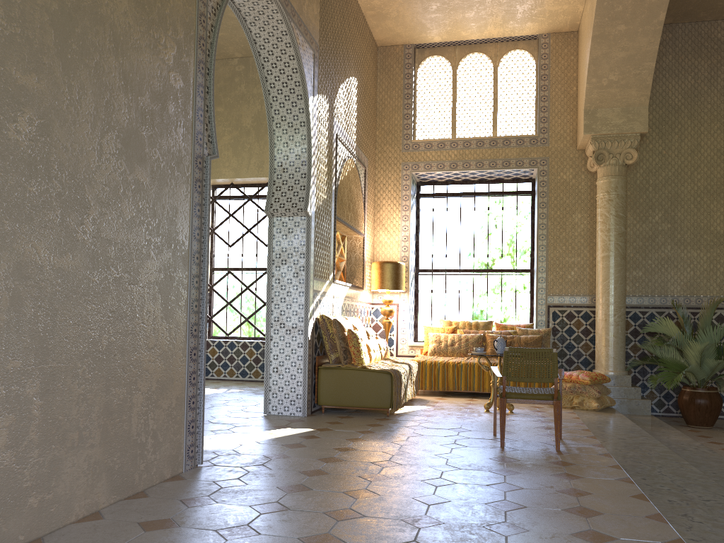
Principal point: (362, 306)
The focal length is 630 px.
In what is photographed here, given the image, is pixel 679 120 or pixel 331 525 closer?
pixel 331 525

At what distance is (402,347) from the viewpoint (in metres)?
14.4

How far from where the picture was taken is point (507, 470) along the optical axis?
633 cm

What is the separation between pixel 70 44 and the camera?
4.34 metres

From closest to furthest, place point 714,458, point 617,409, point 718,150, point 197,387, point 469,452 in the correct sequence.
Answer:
point 197,387
point 469,452
point 714,458
point 617,409
point 718,150

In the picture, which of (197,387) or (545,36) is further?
(545,36)

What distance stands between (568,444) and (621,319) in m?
5.59

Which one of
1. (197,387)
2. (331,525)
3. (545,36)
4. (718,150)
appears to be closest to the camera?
(331,525)

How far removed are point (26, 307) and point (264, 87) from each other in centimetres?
649

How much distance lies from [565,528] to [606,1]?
9937 mm

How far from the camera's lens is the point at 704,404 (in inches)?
453

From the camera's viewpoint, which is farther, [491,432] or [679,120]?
[679,120]

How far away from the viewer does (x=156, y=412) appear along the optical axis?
216 inches

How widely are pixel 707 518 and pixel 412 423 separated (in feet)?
15.8

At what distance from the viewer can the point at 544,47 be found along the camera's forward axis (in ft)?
45.6

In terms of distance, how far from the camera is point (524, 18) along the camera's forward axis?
13256mm

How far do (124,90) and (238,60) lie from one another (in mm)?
11485

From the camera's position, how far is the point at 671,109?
13292 mm

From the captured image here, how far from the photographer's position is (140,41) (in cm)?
517

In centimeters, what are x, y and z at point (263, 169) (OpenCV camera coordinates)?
(-241, -334, 1527)

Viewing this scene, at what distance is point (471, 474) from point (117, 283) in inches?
146

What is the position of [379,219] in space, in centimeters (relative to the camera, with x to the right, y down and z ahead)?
(40, -203, 1460)

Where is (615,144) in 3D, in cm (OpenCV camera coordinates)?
(508, -324, 1253)
